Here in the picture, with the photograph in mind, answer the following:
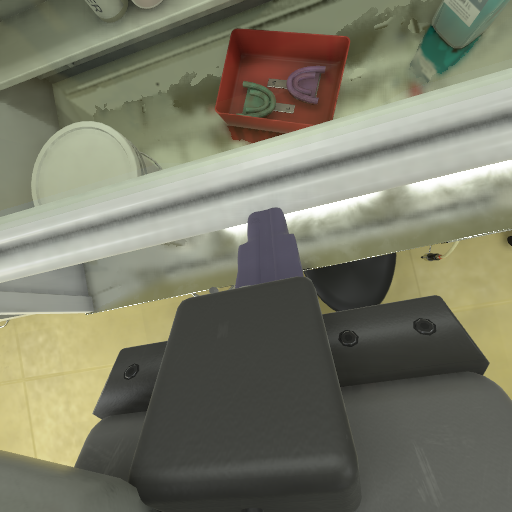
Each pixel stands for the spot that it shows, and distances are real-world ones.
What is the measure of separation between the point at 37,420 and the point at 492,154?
240.3 cm

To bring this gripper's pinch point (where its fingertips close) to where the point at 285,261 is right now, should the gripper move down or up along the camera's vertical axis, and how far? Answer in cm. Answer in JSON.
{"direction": "down", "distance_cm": 1.8}

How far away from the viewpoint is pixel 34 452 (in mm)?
1655

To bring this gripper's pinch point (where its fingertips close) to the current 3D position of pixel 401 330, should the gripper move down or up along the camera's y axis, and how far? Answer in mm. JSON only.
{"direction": "down", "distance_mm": 34}

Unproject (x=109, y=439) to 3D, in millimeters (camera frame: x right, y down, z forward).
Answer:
(-34, 43, 61)

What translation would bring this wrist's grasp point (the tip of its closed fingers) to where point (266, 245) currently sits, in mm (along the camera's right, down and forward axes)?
(-3, 11, -35)

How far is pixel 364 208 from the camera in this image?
52.4 centimetres

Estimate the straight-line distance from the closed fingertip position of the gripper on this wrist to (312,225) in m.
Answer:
0.402

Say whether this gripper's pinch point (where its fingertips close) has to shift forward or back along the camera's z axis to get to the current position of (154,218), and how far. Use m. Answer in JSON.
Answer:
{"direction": "forward", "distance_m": 0.040}

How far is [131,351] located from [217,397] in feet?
0.173

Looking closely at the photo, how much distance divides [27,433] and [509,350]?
2758 mm

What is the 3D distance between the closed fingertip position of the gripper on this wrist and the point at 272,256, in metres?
0.046

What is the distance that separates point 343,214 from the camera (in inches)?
20.90

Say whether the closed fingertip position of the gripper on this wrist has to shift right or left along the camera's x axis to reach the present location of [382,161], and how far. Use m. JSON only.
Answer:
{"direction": "right", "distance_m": 0.074}

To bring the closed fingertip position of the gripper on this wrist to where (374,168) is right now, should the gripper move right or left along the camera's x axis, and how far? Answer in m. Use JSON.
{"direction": "right", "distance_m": 0.069}

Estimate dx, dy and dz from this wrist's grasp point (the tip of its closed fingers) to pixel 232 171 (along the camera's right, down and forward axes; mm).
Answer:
(-24, -42, 23)

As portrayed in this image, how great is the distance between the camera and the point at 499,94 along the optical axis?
0.153 m

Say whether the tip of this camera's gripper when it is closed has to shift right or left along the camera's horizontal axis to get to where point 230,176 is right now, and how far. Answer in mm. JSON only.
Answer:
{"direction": "left", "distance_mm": 26}

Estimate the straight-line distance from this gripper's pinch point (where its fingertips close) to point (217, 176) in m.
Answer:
0.058

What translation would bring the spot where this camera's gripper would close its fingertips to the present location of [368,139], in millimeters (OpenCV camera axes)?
(63, -58, 9)
